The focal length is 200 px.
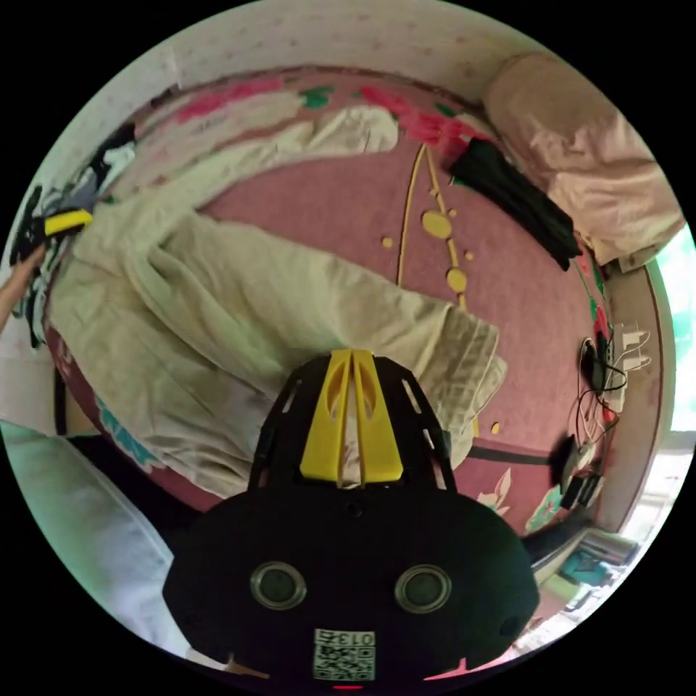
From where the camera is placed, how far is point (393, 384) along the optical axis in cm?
9.3

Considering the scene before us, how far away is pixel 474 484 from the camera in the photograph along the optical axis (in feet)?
0.621

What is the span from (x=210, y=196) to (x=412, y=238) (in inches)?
10.36

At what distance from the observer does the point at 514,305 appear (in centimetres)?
21.8

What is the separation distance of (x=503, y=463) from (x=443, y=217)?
1.095 feet

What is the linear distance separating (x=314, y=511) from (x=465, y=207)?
14.77 inches

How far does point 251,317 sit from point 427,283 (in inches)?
7.01

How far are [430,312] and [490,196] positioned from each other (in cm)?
29.6

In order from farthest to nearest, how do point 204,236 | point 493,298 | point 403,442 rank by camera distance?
point 493,298, point 204,236, point 403,442

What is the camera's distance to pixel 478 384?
0.493ft

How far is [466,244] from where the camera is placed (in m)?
0.220

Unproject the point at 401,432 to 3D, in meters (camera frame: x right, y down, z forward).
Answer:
(0.019, 0.029, 0.072)

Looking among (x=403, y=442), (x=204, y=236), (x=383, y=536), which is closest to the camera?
(x=383, y=536)

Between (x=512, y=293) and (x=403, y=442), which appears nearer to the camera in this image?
(x=403, y=442)

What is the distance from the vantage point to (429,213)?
22.1 centimetres

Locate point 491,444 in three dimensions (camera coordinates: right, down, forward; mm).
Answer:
(168, 106, 194)

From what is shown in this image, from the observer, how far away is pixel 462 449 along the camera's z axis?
6.83 inches

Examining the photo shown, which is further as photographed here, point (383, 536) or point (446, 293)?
point (446, 293)

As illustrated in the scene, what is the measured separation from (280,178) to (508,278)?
0.339m

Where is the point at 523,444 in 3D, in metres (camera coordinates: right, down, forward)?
(0.236, 0.122, 0.201)

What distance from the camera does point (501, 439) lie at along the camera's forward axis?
196 mm

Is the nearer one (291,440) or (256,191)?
(291,440)

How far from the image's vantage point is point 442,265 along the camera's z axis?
210 millimetres
